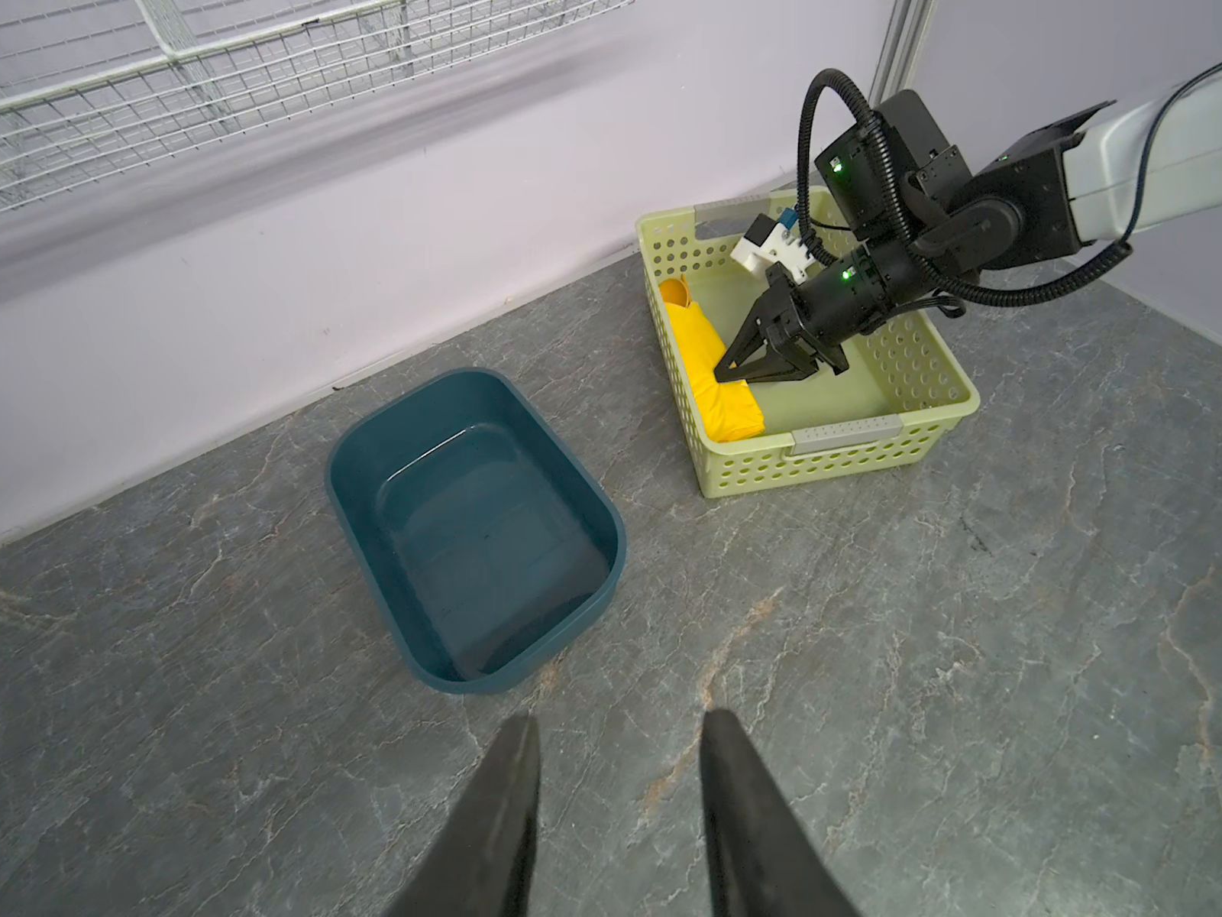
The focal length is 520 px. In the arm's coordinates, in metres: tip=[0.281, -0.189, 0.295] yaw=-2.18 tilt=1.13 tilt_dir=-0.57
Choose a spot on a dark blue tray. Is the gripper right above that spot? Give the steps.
Dark blue tray: pixel (480, 523)
Spot straight below the gripper: (641, 846)
Offset right in the picture ≈ -0.127 m
Offset up in the picture ≈ 0.212 m
Picture right, in the arm's axes = (cos(yaw), sin(yaw)) = (cos(-2.18), sin(-2.18)) = (-0.572, -0.820)
Picture up, in the arm's axes = (-sin(yaw), cos(yaw)) = (0.820, -0.572)
Move = offset right * picture right + offset up * picture up = -0.127 * (-0.572, -0.820) + 0.212 * (0.820, -0.572) = (0.246, -0.017) m
Goal = tip + move = (0.281, -0.189) + (0.246, -0.017) = (0.527, -0.206) m
Distance to move = sqrt(0.246^2 + (-0.017)^2) = 0.247 m
Lined up (within 0.02 m)? 0.247 >= 0.02, so no
